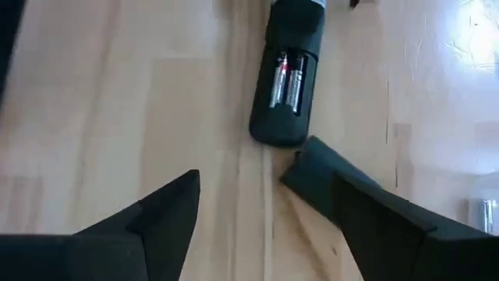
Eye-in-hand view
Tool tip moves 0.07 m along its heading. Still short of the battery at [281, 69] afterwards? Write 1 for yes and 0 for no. 1
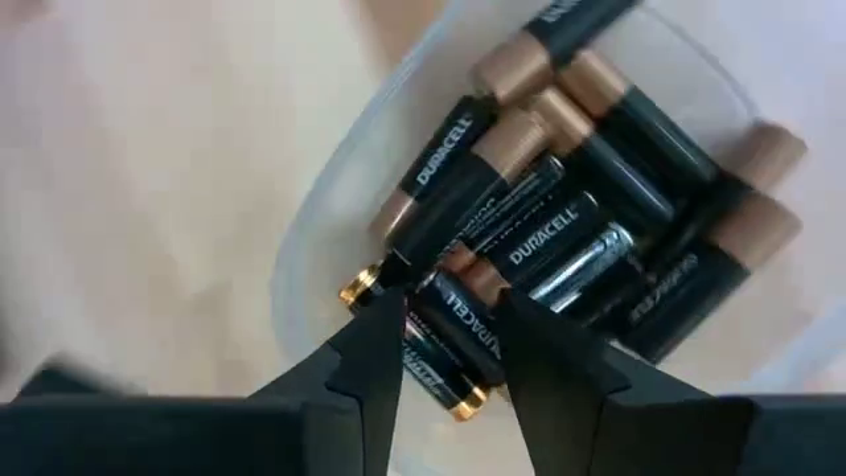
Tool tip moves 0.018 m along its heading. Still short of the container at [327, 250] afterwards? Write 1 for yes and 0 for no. 1
